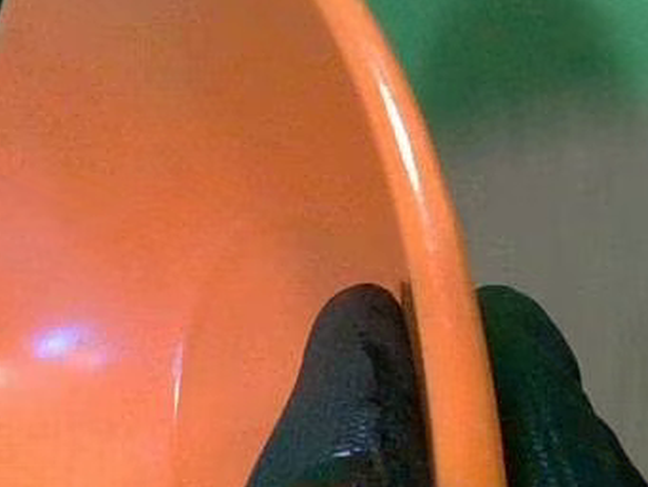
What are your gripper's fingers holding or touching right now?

The rim of the orange object

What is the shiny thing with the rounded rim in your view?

It looks like a smooth orange bowl or similar container, seen very close up.

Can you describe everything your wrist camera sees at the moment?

A glossy orange object with a curved, rounded rim fills the left side of the view, with bright reflections on its surface. Two dark gripper fingers come up from the bottom, one on each side of the rim. Behind it, the background is blurry, green at the top and greyish below.

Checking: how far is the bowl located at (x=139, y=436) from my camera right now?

7.6 inches or so.

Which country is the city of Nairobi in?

Kenya

